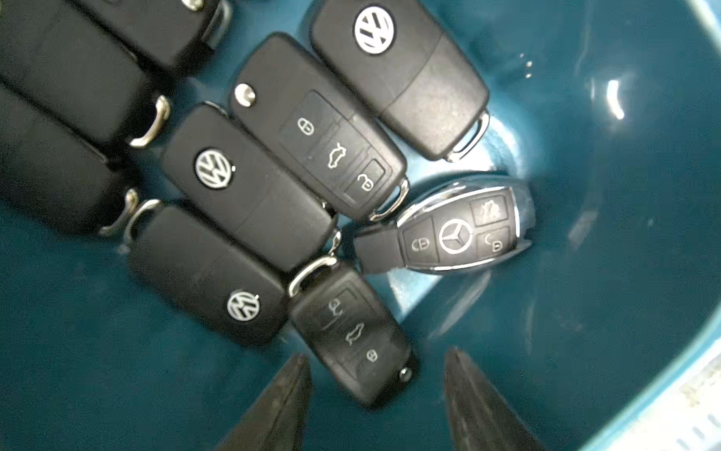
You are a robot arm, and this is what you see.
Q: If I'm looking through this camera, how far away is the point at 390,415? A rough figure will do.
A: Approximately 0.12 metres.
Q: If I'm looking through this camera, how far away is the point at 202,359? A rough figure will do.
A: Approximately 0.11 metres.
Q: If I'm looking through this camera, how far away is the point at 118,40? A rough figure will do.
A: Approximately 0.09 metres.
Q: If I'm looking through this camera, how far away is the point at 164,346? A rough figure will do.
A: Approximately 0.11 metres.
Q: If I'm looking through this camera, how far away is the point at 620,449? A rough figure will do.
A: Approximately 0.15 metres.
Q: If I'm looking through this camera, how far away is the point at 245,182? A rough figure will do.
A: Approximately 0.10 metres.
